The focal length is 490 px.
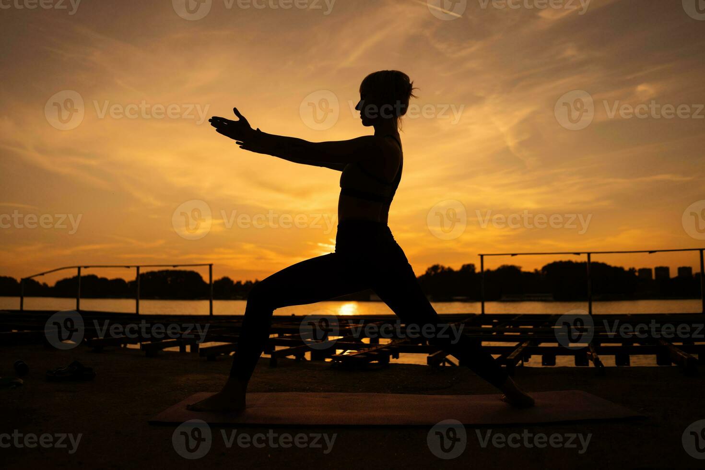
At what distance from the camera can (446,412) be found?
2596 mm

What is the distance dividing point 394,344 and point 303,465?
380cm

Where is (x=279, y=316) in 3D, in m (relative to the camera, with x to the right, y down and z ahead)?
(-1.78, 1.99, 11.97)

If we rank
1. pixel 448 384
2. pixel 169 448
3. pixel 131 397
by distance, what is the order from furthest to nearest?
pixel 448 384
pixel 131 397
pixel 169 448

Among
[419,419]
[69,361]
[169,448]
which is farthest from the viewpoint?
[69,361]

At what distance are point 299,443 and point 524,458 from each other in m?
0.94

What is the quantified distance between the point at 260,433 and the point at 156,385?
1.72m

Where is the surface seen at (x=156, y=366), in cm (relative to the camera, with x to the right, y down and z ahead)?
(-192, 128, 479)

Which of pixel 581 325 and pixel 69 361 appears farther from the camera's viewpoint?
pixel 581 325

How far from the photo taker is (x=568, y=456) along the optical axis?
192 centimetres

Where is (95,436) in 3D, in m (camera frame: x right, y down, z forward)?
(-1.18, 0.93, 2.25)

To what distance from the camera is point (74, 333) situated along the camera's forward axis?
795cm

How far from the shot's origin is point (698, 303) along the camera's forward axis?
9289 mm

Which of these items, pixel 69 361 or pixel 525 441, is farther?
pixel 69 361

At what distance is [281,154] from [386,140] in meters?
0.53

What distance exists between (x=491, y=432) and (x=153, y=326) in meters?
7.19

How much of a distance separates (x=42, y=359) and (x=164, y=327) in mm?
3019

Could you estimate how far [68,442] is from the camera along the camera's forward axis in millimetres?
2158

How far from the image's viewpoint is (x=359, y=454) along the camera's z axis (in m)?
2.00

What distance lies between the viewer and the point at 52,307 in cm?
4097

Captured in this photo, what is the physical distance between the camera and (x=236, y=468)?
6.11 ft

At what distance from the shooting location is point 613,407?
8.50 feet

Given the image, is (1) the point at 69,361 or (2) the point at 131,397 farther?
(1) the point at 69,361
